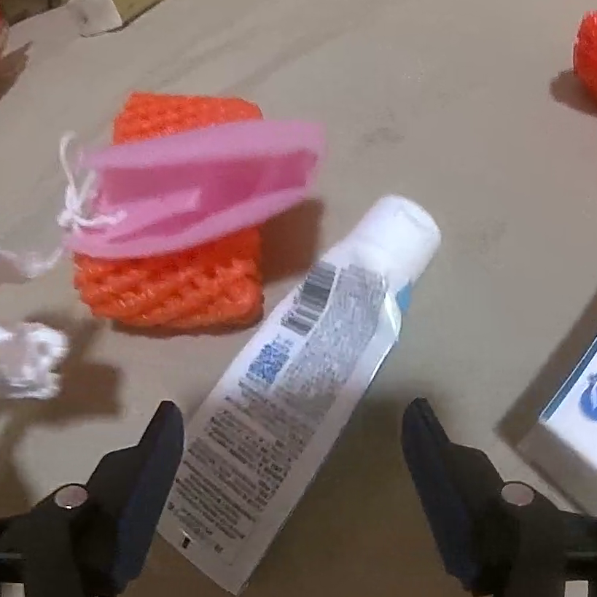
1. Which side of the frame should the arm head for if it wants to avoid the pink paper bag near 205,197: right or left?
right
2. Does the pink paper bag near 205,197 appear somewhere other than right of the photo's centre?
yes
